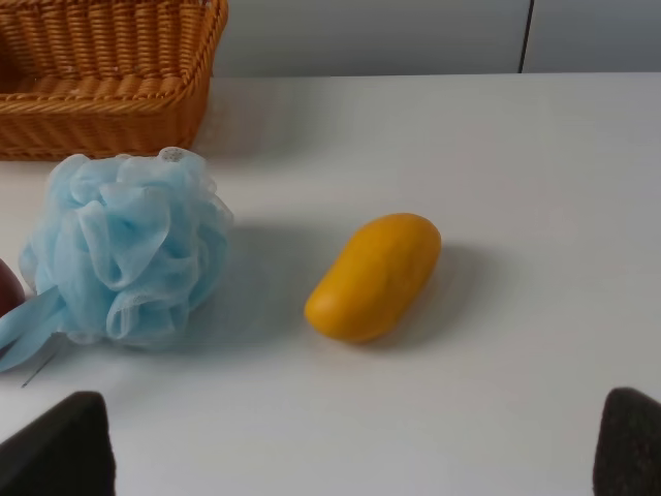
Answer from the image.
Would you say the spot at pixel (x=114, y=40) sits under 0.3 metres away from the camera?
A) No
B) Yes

A

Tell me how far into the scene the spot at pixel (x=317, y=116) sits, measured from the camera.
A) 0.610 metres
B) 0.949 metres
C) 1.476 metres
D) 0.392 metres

A

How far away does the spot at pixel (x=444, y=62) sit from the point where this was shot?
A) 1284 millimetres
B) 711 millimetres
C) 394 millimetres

B

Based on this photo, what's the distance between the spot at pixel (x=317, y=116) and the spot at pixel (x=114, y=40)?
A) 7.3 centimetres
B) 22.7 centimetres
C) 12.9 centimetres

B

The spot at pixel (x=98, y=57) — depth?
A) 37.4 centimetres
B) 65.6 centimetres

B

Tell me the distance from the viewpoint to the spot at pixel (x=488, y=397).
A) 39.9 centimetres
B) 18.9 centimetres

A

